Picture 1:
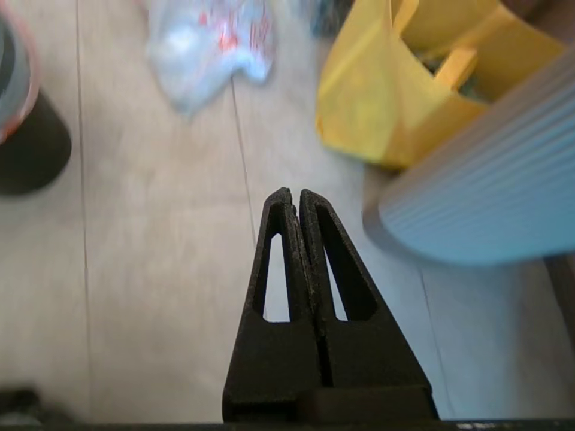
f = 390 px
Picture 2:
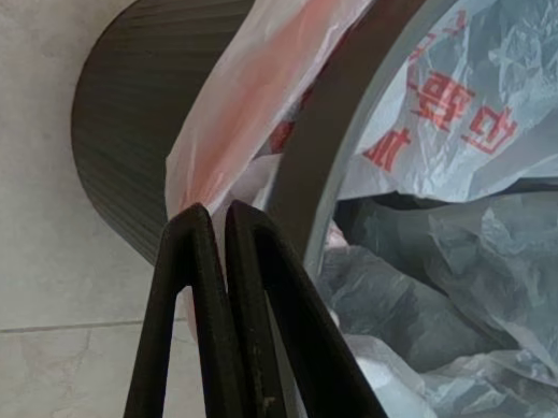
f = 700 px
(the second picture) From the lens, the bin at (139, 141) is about 14.1 inches away.
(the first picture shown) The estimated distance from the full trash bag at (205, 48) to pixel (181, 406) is 24.8 inches.
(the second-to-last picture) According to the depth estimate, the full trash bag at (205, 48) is 27.5 inches from the camera.
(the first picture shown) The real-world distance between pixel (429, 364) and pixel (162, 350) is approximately 18.5 inches.
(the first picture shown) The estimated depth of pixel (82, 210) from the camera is 26.8 inches.
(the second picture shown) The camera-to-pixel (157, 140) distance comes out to 13.3 inches.
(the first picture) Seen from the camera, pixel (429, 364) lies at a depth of 27.2 inches.
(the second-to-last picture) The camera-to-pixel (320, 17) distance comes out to 30.9 inches.
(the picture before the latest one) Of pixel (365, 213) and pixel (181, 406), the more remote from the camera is pixel (365, 213).
